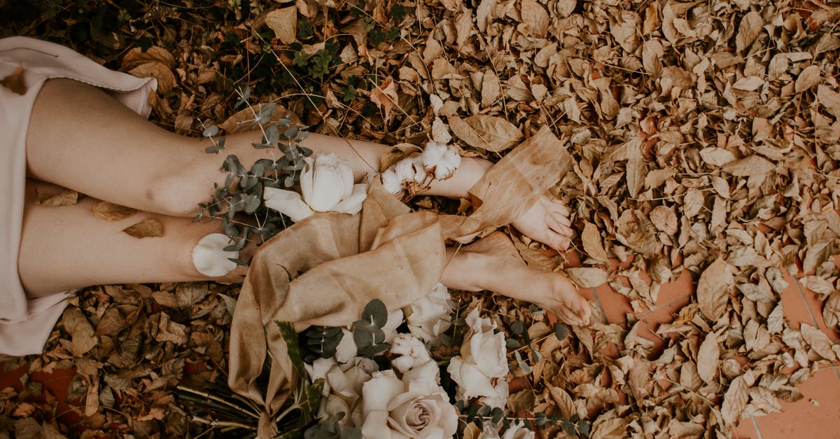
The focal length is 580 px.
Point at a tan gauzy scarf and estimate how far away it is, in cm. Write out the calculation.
Location: (366, 263)
Edge pixels: (230, 346), (563, 145)
Size in pixels = sqrt((563 - 230)^2 + (346 - 145)^2) = 389 px
True size: about 51.2 cm
Distance from the camera = focal length * true size / size in pixels = 580 * 51.2 / 389 = 76.3 cm
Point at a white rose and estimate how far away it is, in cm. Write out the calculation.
Location: (319, 190)
Edge pixels: (265, 203), (366, 183)
Size in pixels = sqrt((366 - 265)^2 + (203 - 183)^2) = 103 px
True size: about 13.0 cm
Distance from the camera = focal length * true size / size in pixels = 580 * 13.0 / 103 = 73.2 cm
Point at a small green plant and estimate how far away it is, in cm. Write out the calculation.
Location: (255, 176)
Edge pixels: (234, 260), (276, 105)
Size in pixels = sqrt((276 - 234)^2 + (260 - 105)^2) = 161 px
True size: about 21.7 cm
Distance from the camera = focal length * true size / size in pixels = 580 * 21.7 / 161 = 78.2 cm
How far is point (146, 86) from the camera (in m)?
0.961
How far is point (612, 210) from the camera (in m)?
0.989
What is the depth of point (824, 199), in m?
1.001
